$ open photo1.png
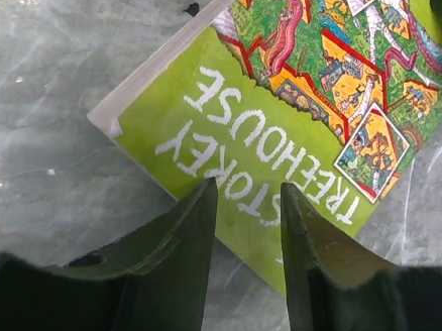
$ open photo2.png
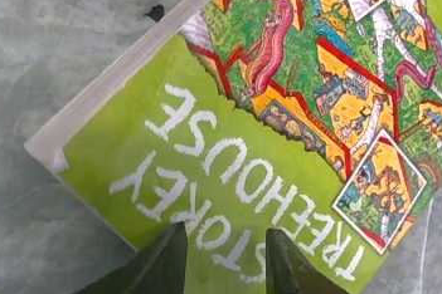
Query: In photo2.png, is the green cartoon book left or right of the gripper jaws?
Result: right
